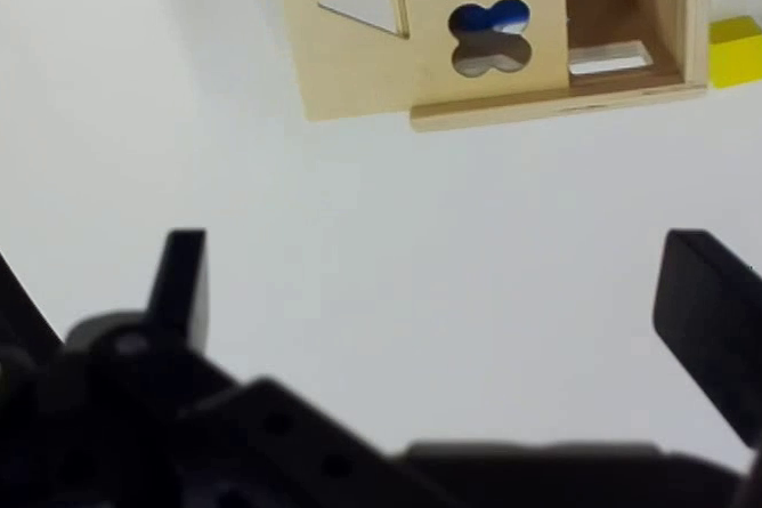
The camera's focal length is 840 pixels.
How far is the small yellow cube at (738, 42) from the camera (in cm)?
50.6
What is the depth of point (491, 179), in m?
0.601
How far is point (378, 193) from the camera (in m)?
0.619
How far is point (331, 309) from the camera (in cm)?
68.7
